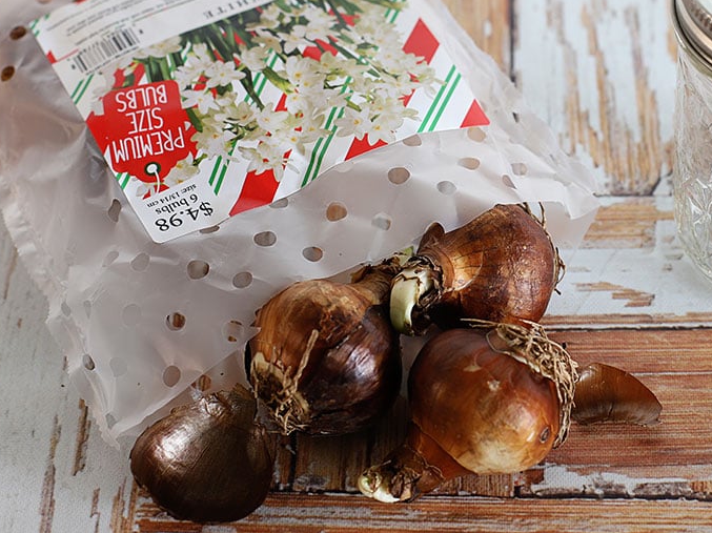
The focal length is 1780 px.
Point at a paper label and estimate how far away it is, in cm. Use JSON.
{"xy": [250, 73], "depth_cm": 52.5}
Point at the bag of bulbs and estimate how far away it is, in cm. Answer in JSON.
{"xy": [228, 141], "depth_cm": 51.1}
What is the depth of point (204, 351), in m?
0.495
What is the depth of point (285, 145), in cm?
51.1
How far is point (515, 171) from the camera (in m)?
0.522
